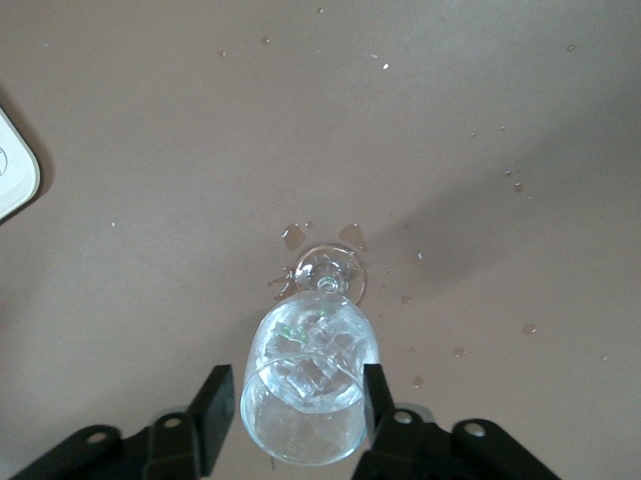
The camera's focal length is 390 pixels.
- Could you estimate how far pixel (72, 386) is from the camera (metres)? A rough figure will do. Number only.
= 0.43
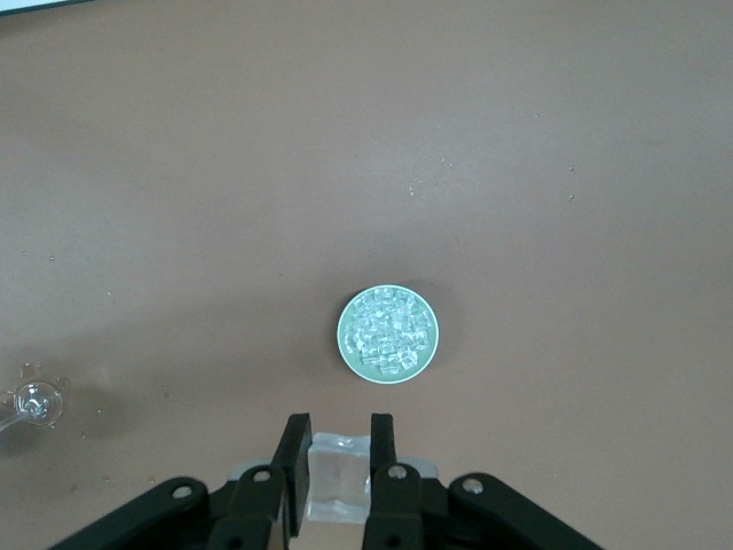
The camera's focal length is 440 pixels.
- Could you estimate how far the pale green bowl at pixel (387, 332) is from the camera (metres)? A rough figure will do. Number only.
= 0.61
